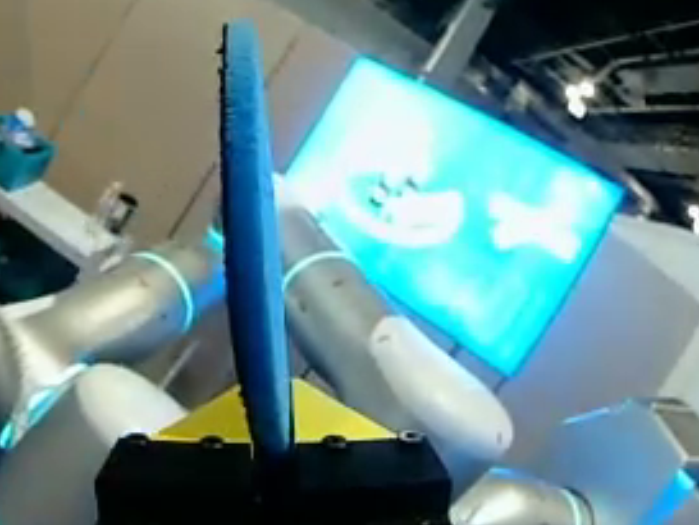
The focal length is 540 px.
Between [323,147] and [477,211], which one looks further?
[323,147]

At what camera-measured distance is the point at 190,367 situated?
7.464ft

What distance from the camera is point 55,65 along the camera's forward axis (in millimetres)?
2138

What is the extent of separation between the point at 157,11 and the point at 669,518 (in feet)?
8.18

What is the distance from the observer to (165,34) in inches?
84.57

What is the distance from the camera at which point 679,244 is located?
8.842 feet

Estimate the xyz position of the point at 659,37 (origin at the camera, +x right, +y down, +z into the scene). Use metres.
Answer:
(3.401, -2.205, 4.739)

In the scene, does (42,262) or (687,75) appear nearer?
(42,262)

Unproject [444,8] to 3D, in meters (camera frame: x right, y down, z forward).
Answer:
(1.408, -3.469, 6.900)

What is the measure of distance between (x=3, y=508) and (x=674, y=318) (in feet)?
9.15

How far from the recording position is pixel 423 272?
1.70 metres

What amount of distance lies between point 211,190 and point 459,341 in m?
1.24

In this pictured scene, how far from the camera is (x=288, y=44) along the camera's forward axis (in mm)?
2162

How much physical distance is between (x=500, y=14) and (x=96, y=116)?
5677 millimetres

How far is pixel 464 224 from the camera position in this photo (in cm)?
164.8

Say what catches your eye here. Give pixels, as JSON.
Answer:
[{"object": "insole", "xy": [257, 213]}]

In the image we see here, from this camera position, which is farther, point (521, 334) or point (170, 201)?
point (170, 201)

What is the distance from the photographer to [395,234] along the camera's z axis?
5.737 ft
